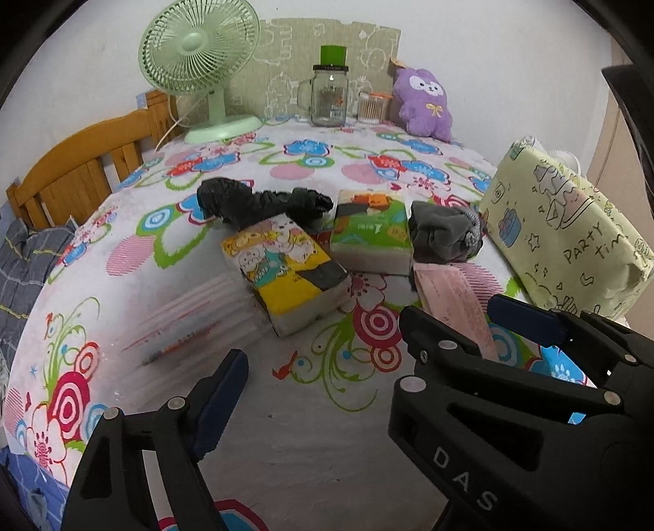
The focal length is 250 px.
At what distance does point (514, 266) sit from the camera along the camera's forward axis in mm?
176

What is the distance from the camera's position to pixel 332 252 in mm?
157

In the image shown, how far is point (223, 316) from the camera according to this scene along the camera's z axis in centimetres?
13.0

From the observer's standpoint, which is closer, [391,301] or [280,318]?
[280,318]

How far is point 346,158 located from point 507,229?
0.742 feet

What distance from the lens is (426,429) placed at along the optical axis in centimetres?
4.9

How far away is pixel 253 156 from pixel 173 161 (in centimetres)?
15.6

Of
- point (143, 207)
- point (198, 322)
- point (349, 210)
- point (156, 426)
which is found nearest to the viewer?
point (156, 426)

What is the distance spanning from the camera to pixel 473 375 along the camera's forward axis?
6.0 centimetres

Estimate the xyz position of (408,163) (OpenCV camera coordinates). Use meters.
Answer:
(0.113, -0.177, 0.322)

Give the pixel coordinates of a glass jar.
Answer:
(329, 96)

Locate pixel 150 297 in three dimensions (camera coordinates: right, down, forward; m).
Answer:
(-0.126, 0.009, 0.144)

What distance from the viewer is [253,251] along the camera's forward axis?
0.14 m

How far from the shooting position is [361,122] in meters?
0.50

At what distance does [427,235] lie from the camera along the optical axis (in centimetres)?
15.8

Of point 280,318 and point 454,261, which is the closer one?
point 280,318

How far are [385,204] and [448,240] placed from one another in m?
0.05

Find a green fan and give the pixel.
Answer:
(200,61)

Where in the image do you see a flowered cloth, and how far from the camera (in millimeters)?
(285, 408), 108 millimeters

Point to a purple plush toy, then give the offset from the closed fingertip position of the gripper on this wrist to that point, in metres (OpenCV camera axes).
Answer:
(424, 102), offset (0.210, -0.440, 0.289)

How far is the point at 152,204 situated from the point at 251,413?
0.26 meters
